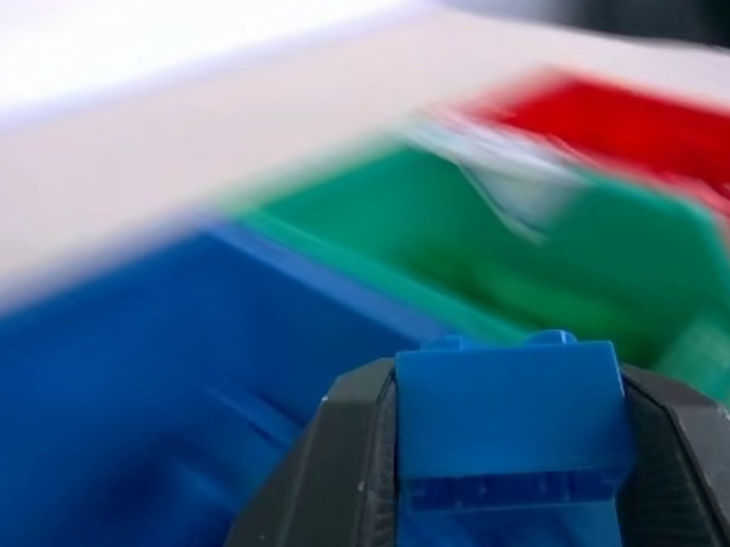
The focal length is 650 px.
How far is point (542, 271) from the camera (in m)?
0.29
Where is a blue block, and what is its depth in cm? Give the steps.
Pixel: (501, 425)
Edges: (509, 347), (520, 507)
Size in the image = sqrt((520 - 509)^2 + (507 - 347)^2) = 160 px
Actual size ≈ 2.3 cm
Distance from the camera = focal length * actual size / size in the image = 650 * 2.3 / 160 = 9.3 cm
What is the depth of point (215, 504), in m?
0.21
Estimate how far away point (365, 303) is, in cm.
19.1
